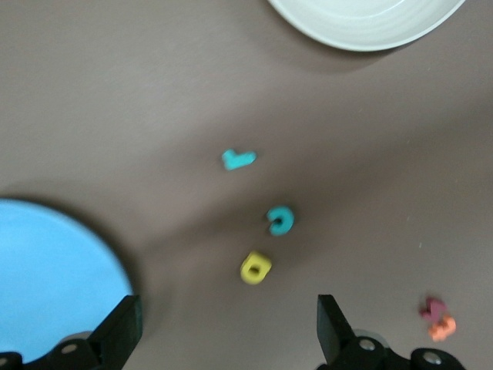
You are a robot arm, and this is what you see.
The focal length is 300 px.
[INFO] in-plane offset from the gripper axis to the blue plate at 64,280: left 6.3 inches; down 1.3 inches
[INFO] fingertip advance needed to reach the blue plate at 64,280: 4.1 inches
